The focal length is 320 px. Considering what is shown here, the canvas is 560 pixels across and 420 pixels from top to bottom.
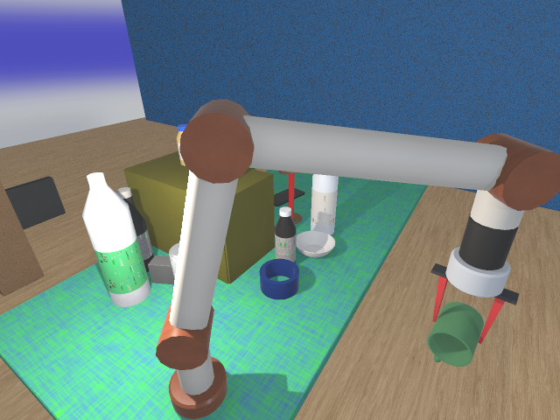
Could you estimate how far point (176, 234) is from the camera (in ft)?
2.779

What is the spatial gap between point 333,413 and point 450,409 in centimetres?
41.3

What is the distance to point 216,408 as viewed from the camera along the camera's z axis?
0.523 metres

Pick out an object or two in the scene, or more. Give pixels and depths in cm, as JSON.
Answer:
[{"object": "block", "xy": [161, 270], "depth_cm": 78.2}, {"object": "bowl", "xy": [314, 243], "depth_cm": 94.4}, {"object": "bottle", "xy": [115, 243], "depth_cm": 65.7}]

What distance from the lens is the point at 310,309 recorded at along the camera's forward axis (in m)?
0.721

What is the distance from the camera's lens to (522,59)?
2.183 m

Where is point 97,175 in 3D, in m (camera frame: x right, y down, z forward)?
(-0.360, -0.068, 0.624)

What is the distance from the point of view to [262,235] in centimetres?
86.8

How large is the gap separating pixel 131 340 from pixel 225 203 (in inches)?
18.40

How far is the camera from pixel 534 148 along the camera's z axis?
35.5cm

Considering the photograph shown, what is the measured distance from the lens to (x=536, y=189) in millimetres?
364

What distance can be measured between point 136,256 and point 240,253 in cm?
23.8

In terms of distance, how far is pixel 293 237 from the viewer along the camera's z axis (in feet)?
2.655

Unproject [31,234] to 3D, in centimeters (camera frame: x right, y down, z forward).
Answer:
(-171.6, 17.2, 217.9)

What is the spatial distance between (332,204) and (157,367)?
0.605m

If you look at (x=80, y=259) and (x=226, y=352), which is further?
(x=80, y=259)

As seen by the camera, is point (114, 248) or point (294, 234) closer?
point (114, 248)

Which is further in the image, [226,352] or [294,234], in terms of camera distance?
[294,234]
